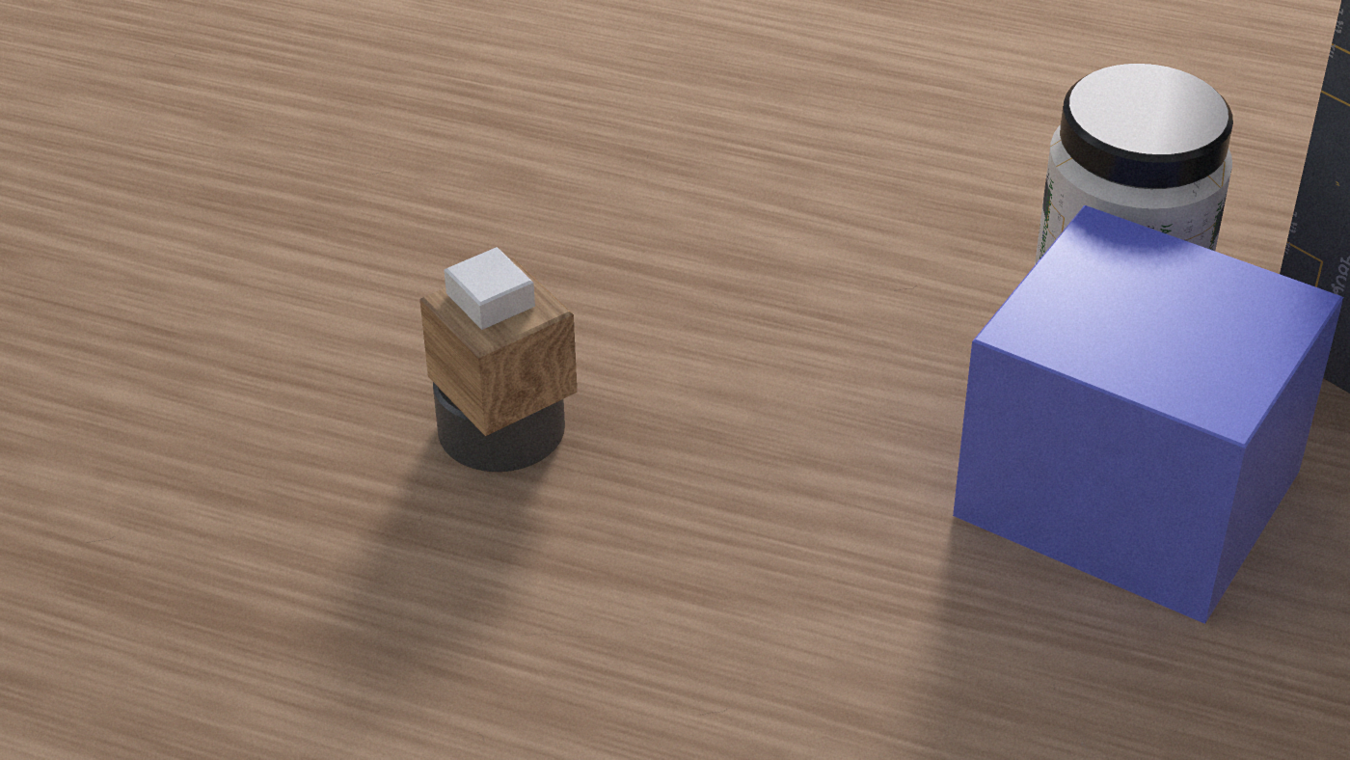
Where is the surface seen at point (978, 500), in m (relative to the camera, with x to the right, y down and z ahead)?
(0.105, 0.041, 0.770)

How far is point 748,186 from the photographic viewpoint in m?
0.925

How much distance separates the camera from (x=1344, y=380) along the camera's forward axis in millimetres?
826

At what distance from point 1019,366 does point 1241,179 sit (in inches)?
9.92

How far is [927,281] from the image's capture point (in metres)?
0.879

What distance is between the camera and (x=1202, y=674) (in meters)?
0.728

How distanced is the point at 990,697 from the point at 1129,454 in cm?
9.0

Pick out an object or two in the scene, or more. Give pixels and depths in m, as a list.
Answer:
- block (489, 287): 0.756 m

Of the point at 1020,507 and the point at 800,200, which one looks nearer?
the point at 1020,507

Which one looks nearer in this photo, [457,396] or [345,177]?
[457,396]

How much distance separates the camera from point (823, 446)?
80.9 cm

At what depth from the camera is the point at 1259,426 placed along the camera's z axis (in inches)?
27.44

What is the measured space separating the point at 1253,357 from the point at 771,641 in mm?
182

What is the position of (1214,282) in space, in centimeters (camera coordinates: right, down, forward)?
(18.1, -3.3, 74.8)

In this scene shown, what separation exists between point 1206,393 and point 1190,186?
0.103 meters

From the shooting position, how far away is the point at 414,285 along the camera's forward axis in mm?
879

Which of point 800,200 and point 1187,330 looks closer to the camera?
point 1187,330

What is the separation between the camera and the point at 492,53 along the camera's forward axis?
1.000m
